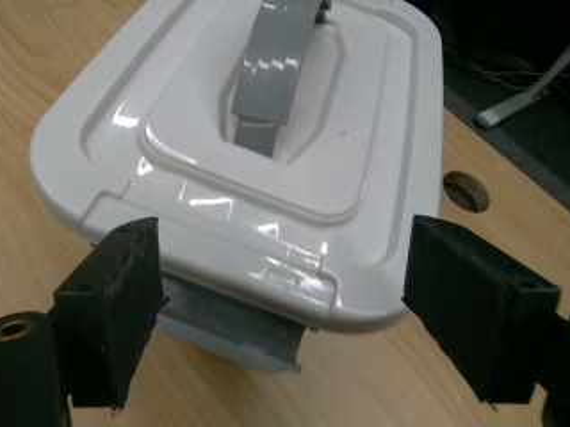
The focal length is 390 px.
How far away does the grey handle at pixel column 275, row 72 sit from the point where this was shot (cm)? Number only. 16.6
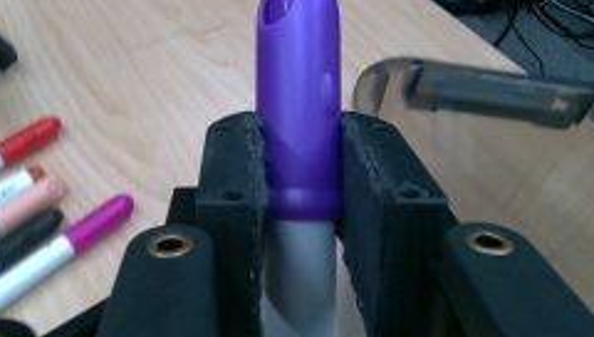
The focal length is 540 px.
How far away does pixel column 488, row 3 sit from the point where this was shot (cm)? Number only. 175.6
